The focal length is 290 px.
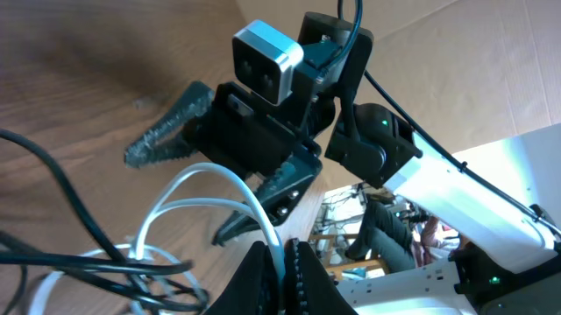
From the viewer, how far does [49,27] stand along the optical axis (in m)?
0.371

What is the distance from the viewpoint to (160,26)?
1.797 ft

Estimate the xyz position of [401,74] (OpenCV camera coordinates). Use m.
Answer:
(0.342, -0.238, 0.812)

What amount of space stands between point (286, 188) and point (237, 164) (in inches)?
2.51

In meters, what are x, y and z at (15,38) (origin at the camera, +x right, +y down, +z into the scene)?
(-0.316, -0.141, 0.334)

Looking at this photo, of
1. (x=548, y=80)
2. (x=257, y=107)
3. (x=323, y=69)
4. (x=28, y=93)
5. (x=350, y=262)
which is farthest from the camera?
(x=350, y=262)

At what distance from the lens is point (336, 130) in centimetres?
27.1

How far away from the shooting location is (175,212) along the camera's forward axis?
45.3 centimetres

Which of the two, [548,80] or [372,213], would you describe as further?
[372,213]

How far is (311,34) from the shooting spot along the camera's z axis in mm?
242

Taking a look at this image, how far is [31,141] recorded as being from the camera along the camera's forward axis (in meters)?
0.317

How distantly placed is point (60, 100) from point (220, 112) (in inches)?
10.22

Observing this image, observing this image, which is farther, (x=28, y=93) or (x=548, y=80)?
(x=548, y=80)

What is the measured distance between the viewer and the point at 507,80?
2.444ft

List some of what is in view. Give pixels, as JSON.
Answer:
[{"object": "white cable", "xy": [239, 185]}]

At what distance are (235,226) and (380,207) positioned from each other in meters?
2.039

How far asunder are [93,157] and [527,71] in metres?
0.972

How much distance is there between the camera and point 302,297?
64mm
